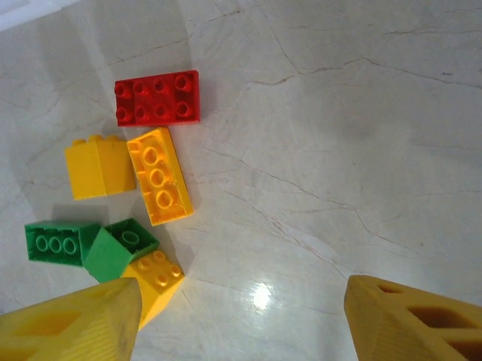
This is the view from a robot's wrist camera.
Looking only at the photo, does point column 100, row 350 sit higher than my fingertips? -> No.
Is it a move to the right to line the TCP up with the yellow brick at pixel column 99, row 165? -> No.
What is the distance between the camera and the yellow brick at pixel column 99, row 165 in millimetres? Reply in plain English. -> In camera coordinates, the yellow brick at pixel column 99, row 165 has a depth of 202 mm.
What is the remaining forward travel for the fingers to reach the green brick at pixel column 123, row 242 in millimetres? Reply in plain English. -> Measured along the approach axis, the fingertips are short of the green brick at pixel column 123, row 242 by 102 mm.
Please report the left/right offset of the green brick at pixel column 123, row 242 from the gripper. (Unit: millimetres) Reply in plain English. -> Lining my fingers up with the green brick at pixel column 123, row 242 takes a sideways move of 84 mm left.
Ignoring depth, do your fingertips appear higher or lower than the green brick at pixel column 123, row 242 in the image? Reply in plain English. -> The fingertips are lower in the image.
